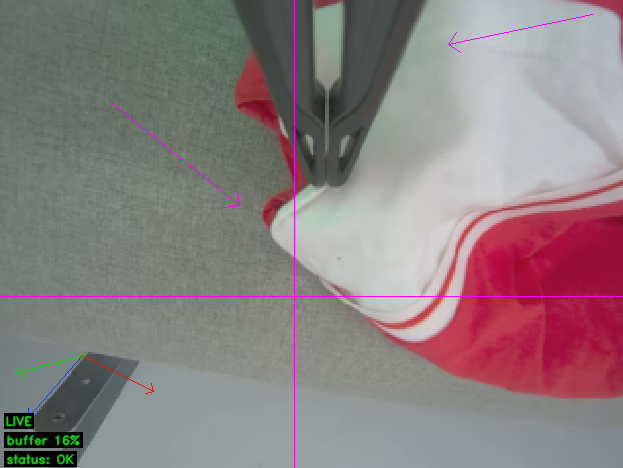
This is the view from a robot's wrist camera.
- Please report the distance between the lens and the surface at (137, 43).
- Close to 4.9 inches.
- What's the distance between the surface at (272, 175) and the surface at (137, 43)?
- It comes to 2.7 inches.
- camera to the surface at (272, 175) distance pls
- Around 5.6 inches.
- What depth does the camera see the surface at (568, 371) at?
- The depth is 5.2 inches.
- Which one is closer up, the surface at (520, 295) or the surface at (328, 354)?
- the surface at (520, 295)
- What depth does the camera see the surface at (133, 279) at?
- Looks like 6.5 inches.
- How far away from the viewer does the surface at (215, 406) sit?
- 14.4 inches, roughly.
